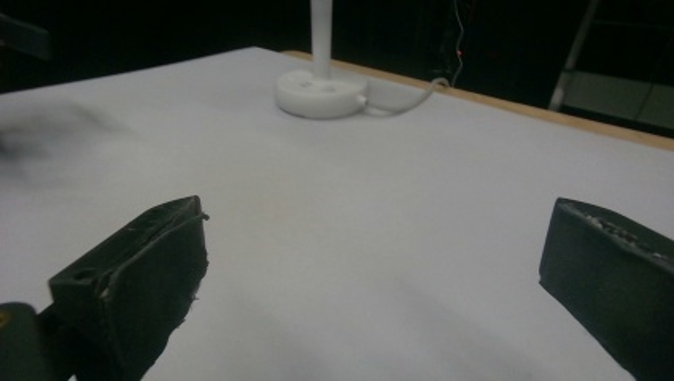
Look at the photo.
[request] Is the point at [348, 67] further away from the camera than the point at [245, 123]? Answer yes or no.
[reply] Yes
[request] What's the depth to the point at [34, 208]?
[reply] Approximately 251 millimeters
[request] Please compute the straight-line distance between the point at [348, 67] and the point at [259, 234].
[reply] Approximately 473 millimeters
